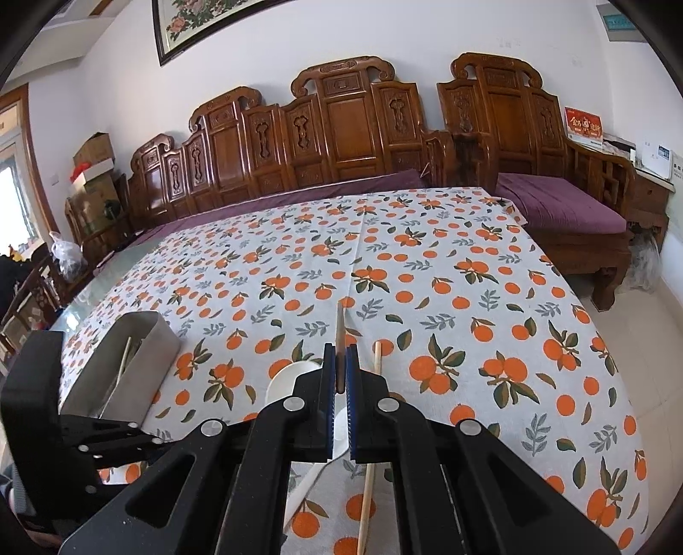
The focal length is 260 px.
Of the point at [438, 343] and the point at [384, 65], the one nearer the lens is the point at [438, 343].
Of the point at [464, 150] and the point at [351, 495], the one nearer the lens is the point at [351, 495].
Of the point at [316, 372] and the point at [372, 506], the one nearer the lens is the point at [316, 372].
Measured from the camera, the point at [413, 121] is 40.5 in away.
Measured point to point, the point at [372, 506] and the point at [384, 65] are 57.4 in apart.
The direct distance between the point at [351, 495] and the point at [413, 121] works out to 52.5 in.
